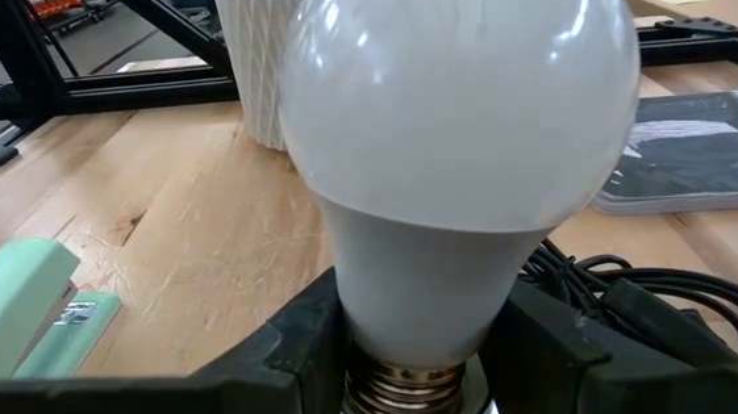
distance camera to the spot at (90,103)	45.0 centimeters.
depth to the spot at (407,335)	7.6 centimeters.
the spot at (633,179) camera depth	25.9 centimeters.
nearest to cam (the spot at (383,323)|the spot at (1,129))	The spot at (383,323).
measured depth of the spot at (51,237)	27.6 centimeters.
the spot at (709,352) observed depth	13.9 centimeters.
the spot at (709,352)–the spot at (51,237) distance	34.9 centimeters.
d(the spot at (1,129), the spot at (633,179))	56.1 centimeters.
